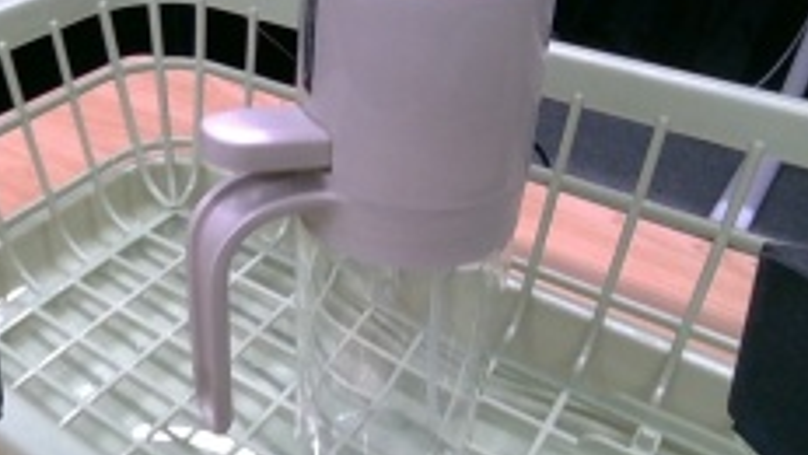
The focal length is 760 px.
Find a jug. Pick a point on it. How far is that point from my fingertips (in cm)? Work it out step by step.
Where the fingertips would meet: at (352, 254), depth ≈ 11.2 cm
Jug: at (390, 159), depth ≈ 16.6 cm
Forward = object depth − fingertip depth = 16.6 − 11.2 = 5.4 cm
Right of the fingertips ≈ 1.2 cm
Down from the fingertips ≈ -1.7 cm
Total distance = √(forward² + right² + down²) = √(5.4² + 1.2² + (-1.7)²) = 5.8 cm
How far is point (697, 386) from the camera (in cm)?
28.6
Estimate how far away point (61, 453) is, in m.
0.136
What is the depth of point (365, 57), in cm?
15.6
